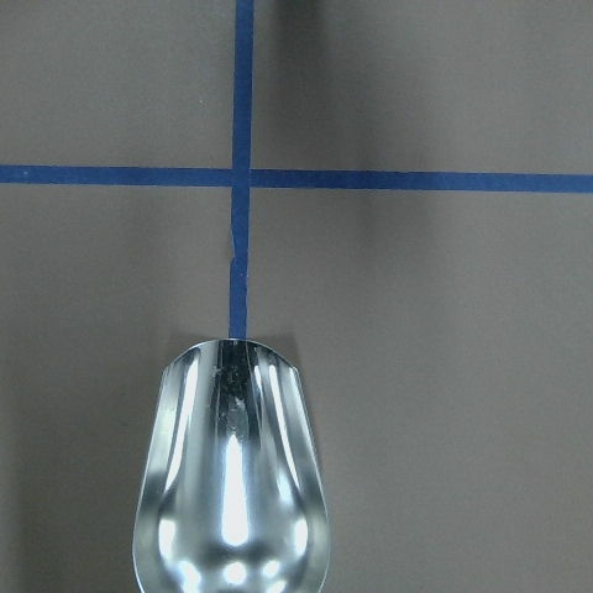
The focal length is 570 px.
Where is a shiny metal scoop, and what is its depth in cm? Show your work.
Location: (231, 512)
Edge pixels: (147, 466), (316, 466)
Span in the image = 316 - 147 = 169 px
Physical span ≈ 8.7 cm
Distance = focal length * physical span / span in the image = 570 * 8.7 / 169 = 29.3 cm
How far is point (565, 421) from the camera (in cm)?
31.6
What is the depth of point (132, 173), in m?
0.312
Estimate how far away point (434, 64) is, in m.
0.310
